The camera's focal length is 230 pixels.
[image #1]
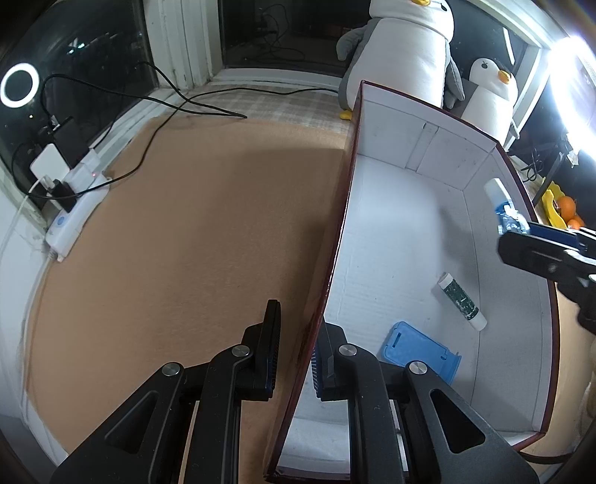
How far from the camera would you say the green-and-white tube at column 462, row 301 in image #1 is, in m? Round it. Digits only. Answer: 0.17
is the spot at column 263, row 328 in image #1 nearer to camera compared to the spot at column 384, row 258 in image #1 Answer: Yes
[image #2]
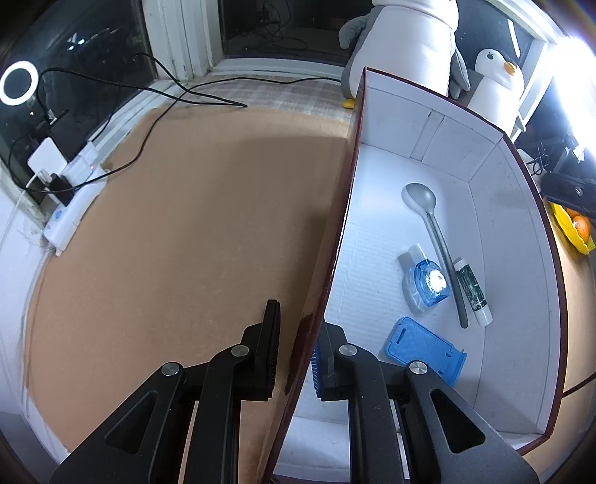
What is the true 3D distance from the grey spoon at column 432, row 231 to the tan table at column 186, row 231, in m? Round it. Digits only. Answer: 0.24
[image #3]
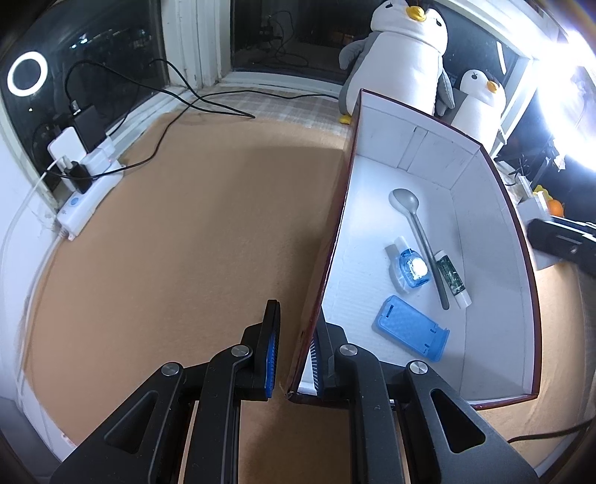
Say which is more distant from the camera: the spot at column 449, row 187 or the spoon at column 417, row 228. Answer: spot at column 449, row 187
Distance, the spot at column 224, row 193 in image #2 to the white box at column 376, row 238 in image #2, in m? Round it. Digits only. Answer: 0.15
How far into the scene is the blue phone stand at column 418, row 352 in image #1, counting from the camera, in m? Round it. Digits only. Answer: 0.15
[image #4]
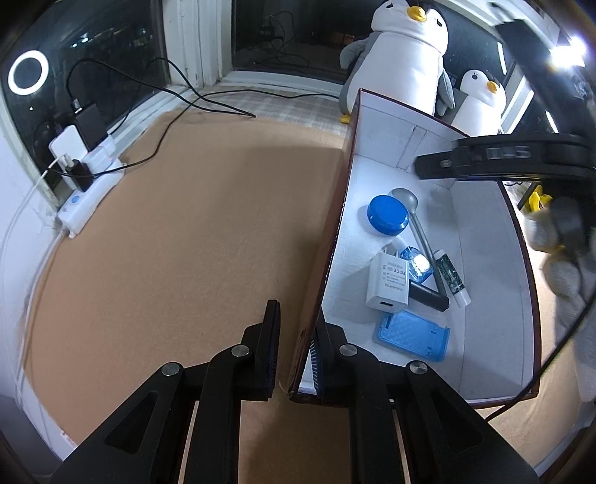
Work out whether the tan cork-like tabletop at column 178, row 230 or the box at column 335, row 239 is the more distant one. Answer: tan cork-like tabletop
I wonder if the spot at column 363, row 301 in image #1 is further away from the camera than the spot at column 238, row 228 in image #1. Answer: No
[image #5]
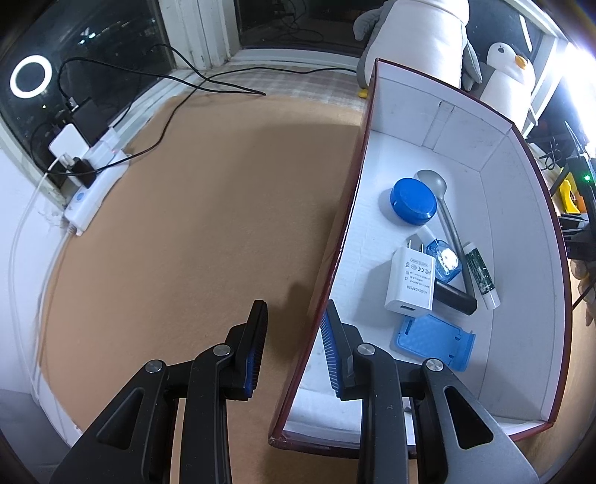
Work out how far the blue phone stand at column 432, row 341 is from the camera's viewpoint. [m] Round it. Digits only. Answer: 0.15
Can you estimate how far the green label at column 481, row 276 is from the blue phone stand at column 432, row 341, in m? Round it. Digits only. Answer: 0.08
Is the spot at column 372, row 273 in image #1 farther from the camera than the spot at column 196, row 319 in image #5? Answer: Yes
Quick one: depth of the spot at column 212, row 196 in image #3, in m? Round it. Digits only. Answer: 0.24
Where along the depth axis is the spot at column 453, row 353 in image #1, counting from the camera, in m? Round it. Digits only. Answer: 0.16
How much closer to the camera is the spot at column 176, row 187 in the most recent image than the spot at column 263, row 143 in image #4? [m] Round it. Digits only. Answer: 0.07
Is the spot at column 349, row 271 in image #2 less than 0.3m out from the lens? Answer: Yes
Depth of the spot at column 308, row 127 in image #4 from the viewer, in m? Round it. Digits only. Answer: 0.33
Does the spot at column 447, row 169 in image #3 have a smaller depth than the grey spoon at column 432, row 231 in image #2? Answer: No
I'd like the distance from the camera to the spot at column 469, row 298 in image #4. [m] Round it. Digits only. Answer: 0.19
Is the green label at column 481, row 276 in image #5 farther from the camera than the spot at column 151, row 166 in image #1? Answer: No
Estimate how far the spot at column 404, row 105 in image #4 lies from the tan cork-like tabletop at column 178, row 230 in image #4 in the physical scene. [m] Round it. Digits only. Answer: 0.30
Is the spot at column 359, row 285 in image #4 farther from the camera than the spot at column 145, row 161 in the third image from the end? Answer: No
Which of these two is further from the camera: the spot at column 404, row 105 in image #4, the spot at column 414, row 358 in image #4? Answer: spot at column 404, row 105 in image #4
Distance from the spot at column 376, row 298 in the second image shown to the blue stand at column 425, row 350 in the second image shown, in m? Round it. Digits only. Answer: 0.06
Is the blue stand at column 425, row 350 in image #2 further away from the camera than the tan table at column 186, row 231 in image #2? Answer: No
